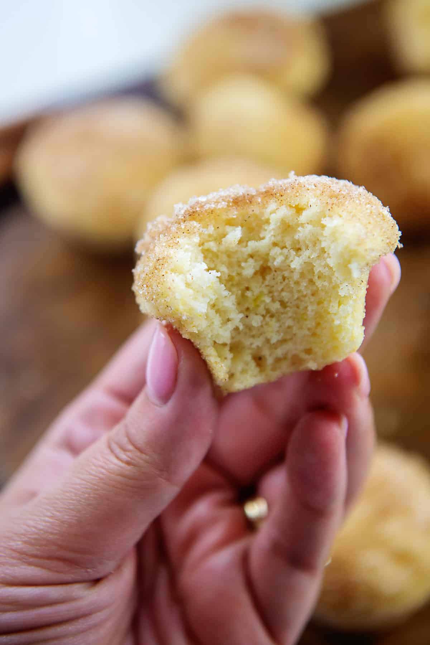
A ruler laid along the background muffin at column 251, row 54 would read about 6 cm.
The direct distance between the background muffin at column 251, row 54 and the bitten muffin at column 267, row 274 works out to 20 cm.
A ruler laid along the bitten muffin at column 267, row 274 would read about 4 cm.
